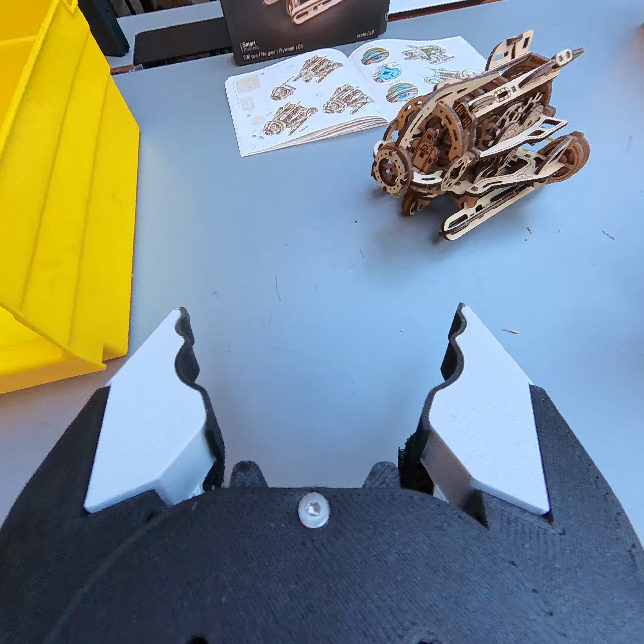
the spot at (569, 332) z-depth (centimeters): 18
the open instruction booklet near (313, 101) distance to camera (centimeters): 29
the large yellow bin near (52, 191) range from camera (centimeters): 15
the spot at (100, 185) camera distance (centimeters): 19
estimated depth of the dark kit box near (306, 28) (centimeters): 33
